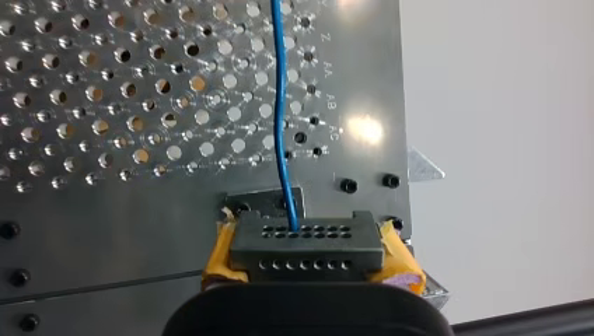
| point column 24, row 171 depth from viewpoint | 25.2 cm |
| point column 499, row 163–the connector at column 306, row 245 distance | 26.3 cm |
| the connector at column 306, row 245 or point column 499, row 163 in front | the connector at column 306, row 245 |
| depth at point column 314, row 213 | 28.2 cm |
| Euclidean point column 160, row 30–point column 482, row 67 | 22.1 cm |
| viewer distance to point column 160, row 30 | 25.0 cm |
| front-most of point column 255, row 27, point column 482, row 67 | point column 255, row 27 |
